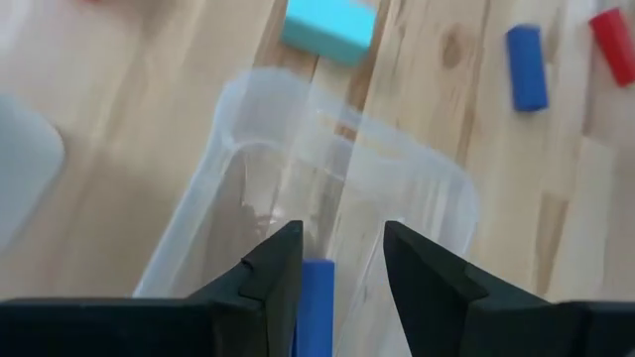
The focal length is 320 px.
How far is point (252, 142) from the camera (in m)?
0.22
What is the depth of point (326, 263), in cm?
20.7
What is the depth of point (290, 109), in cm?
23.2
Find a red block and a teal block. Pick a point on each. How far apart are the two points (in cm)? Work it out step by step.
Red block: at (609, 26), depth ≈ 32.4 cm
Teal block: at (329, 25), depth ≈ 21.7 cm
Offset in the image plane ≈ 29.2 cm
Depth offset = 32.4 − 21.7 = 10.7 cm
Total distance = √(offset in the image plane² + depth offset²) = √(29.2² + 10.7²) = 31.1 cm
